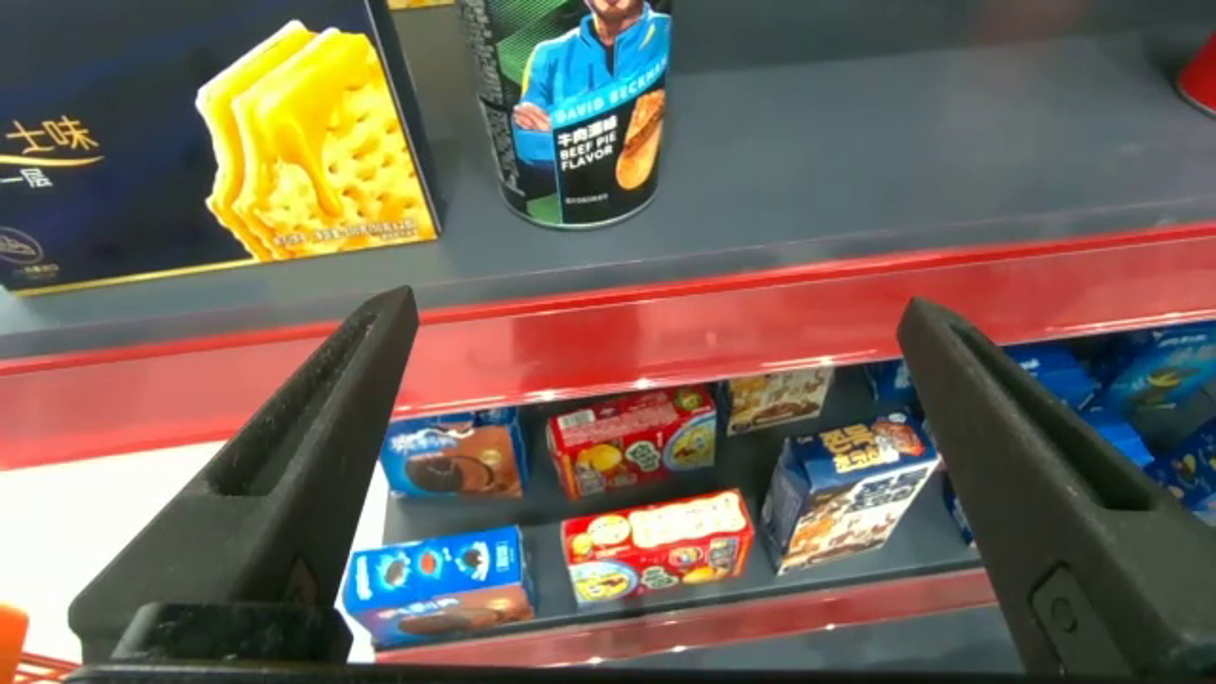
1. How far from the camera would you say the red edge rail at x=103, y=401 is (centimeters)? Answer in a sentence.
From where the picture was taken, the red edge rail at x=103, y=401 is about 21.2 centimeters away.
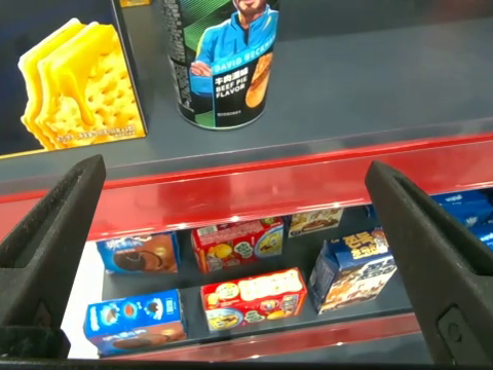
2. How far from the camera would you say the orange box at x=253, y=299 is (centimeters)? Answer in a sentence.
From where the picture was taken, the orange box at x=253, y=299 is about 46.1 centimeters away.
